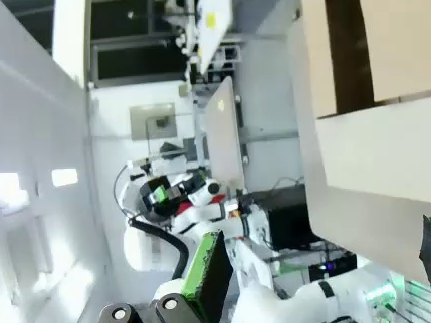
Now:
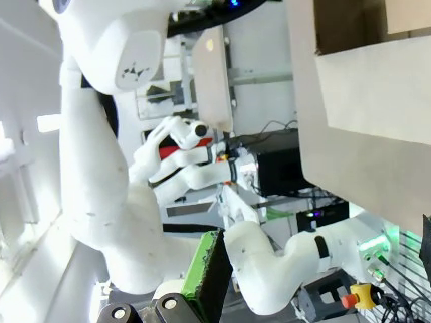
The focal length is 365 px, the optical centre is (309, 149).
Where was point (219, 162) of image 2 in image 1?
[232, 217]
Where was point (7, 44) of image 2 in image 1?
[23, 96]
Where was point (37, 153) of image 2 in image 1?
[52, 205]
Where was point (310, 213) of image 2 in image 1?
[323, 265]
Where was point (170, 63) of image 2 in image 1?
[183, 121]
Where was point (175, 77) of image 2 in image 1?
[188, 134]
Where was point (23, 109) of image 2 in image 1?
[39, 162]
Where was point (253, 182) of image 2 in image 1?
[265, 236]
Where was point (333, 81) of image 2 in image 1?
[332, 143]
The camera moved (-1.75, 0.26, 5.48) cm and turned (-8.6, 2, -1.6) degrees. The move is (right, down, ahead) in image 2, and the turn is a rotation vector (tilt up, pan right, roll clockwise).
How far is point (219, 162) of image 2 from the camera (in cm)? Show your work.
In image 1: (232, 217)
Lens distortion: small
With the camera's turn undone = (232, 217) rotated by (8.6, -2, 1.6) degrees = (219, 159)
Shift in y = 159 - 162 = -3 px, too small to triangulate
Depth ≈ 202.8 cm
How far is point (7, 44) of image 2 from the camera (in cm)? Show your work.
In image 1: (23, 96)
Lens distortion: too large to triangulate
Depth ≈ 251.1 cm
